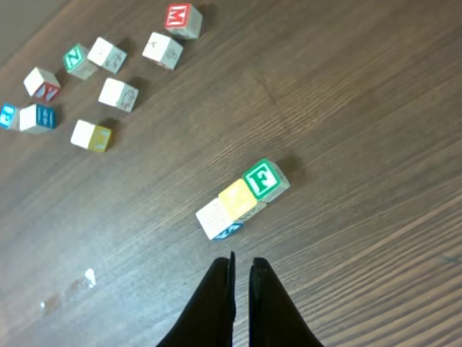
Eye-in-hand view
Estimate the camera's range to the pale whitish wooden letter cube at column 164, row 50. Looks like 0.431m.
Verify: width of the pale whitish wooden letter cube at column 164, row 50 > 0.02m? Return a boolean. True
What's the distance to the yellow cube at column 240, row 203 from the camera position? Roughly 0.351m from the viewpoint.
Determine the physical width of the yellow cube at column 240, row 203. Somewhere near 0.029m.
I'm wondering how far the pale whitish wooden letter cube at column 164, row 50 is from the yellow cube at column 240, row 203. Looks like 0.200m.
